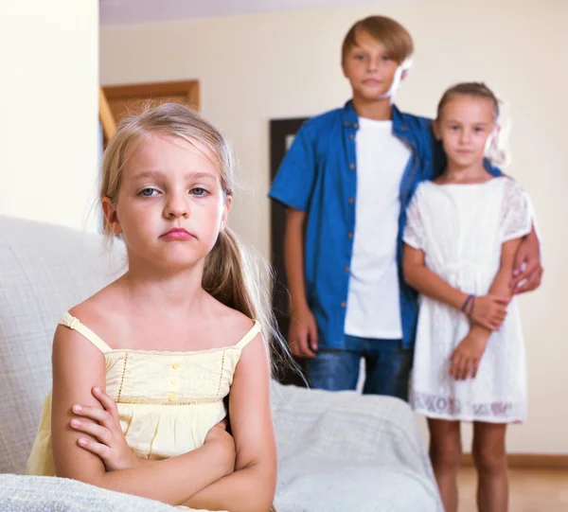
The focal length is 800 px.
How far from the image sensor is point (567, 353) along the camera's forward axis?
4113mm

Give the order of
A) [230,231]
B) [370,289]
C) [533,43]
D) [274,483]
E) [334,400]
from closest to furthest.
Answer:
1. [274,483]
2. [230,231]
3. [334,400]
4. [370,289]
5. [533,43]

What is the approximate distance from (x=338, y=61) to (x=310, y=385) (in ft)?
8.08

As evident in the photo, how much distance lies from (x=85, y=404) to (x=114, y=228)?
0.22 metres

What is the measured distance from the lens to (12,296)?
122cm

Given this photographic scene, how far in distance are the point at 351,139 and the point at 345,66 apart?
0.69 feet

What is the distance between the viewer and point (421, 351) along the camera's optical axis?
215 centimetres

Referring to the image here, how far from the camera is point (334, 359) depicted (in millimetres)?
2176

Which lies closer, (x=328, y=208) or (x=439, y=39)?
(x=328, y=208)

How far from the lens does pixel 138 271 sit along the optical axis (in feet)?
3.05

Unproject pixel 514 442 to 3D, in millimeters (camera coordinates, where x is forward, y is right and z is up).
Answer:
(4121, 1194, -966)

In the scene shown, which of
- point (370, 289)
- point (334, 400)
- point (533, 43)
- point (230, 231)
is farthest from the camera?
point (533, 43)

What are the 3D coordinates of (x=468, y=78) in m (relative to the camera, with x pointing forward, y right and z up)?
(4.27, 0.99, 0.95)

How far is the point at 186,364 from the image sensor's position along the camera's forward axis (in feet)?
2.98

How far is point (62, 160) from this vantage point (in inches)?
79.0

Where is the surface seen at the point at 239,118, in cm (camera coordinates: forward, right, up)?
(442, -25, 76)

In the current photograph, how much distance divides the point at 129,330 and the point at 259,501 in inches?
9.7

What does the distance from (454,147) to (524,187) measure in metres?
2.21

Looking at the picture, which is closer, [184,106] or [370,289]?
[184,106]

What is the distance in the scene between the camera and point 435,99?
14.0ft

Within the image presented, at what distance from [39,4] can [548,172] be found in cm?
303

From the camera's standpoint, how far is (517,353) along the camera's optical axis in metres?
2.16

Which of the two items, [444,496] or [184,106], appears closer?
[184,106]
